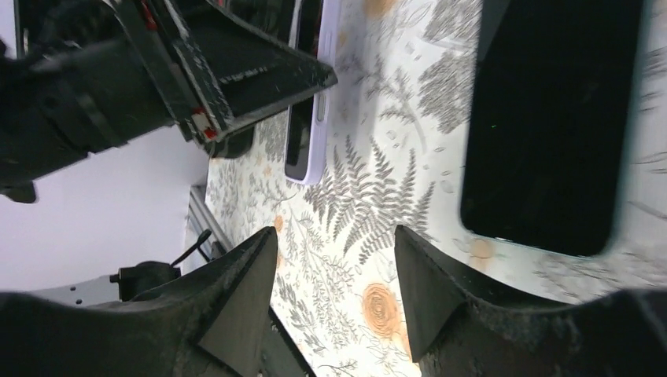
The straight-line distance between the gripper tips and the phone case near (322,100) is 11.0 centimetres.
